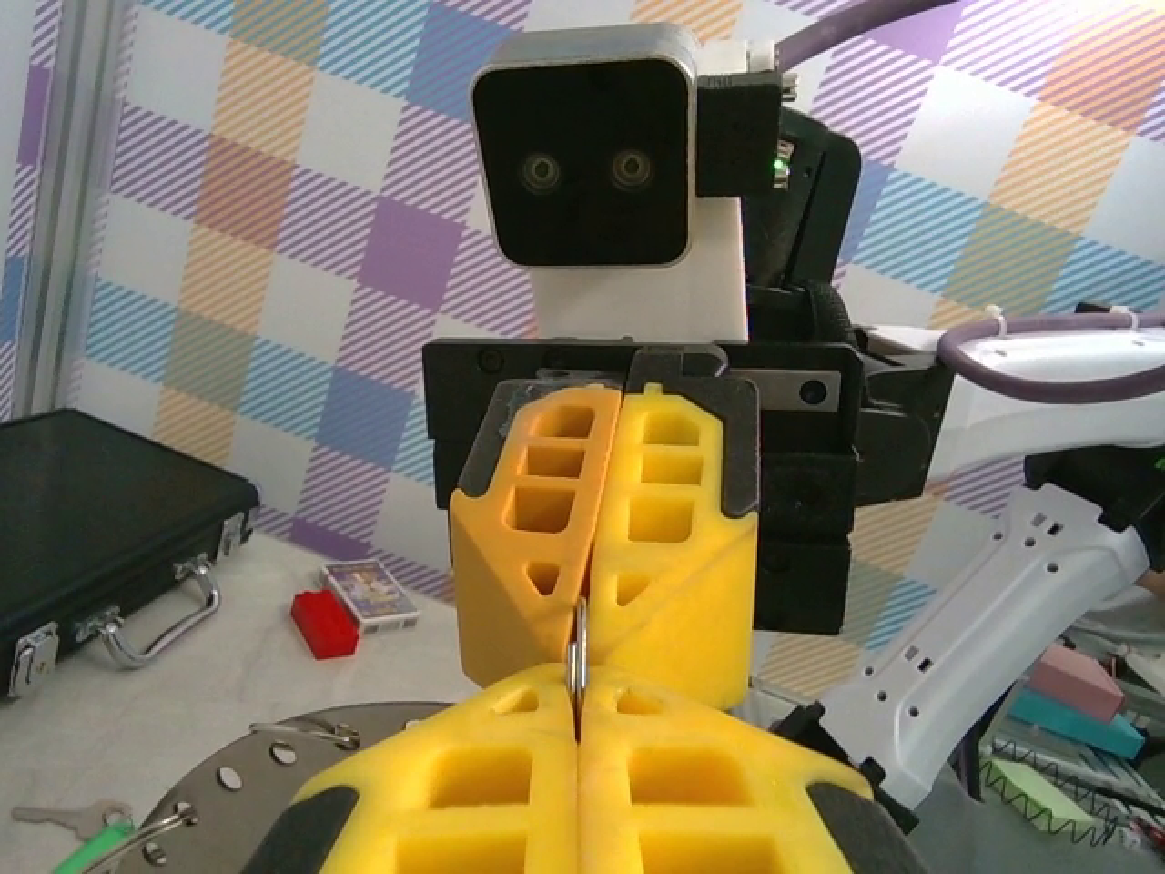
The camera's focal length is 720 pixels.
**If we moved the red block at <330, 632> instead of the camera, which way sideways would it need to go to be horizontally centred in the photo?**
Right

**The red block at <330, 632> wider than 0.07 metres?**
No

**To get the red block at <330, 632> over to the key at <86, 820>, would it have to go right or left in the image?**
Left

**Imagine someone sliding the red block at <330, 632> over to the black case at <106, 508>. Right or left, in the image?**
Left

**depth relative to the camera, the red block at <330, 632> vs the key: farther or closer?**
Farther

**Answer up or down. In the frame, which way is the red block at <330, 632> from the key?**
Up

